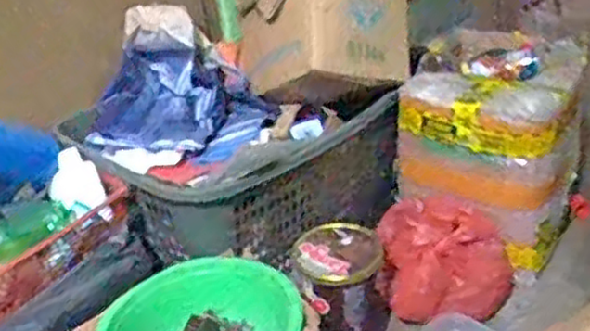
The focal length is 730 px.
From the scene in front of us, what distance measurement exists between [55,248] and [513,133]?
2.401 feet

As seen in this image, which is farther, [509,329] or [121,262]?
[509,329]

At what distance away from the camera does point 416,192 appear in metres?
1.232

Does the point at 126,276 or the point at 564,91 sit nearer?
the point at 126,276

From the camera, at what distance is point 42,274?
1062 mm

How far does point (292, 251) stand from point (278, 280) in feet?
0.311

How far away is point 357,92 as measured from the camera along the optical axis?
1.224 m

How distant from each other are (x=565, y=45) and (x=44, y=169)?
36.79 inches

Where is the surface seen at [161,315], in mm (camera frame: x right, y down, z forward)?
(-191, 215, 1053)

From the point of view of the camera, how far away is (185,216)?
1167 mm

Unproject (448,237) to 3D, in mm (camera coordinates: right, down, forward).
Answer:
(258, 121, 1226)

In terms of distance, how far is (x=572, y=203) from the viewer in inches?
47.27

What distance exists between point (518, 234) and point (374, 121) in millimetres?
307

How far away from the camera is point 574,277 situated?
1266 mm

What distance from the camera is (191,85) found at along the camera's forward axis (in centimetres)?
131.8

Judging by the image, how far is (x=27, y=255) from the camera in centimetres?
105.4

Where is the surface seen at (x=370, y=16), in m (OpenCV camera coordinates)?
(0.125, -0.247, 1.203)

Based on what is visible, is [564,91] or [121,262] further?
[564,91]

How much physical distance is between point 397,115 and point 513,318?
419mm

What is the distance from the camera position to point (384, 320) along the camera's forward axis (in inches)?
47.12

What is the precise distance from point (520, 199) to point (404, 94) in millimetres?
258
